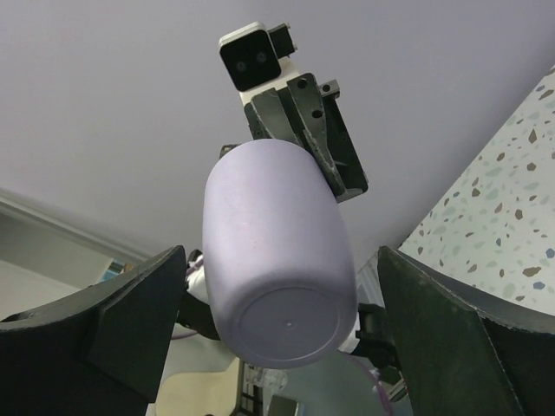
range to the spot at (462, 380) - 79 mm
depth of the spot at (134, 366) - 99 mm
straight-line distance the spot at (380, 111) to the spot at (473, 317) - 682 mm
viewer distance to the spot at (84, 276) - 2629 mm
